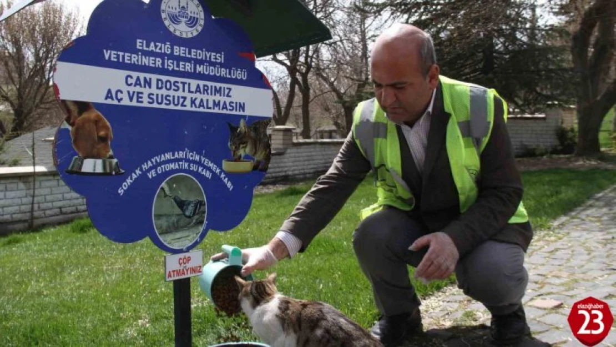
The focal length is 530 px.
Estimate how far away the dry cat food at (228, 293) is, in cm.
264.5
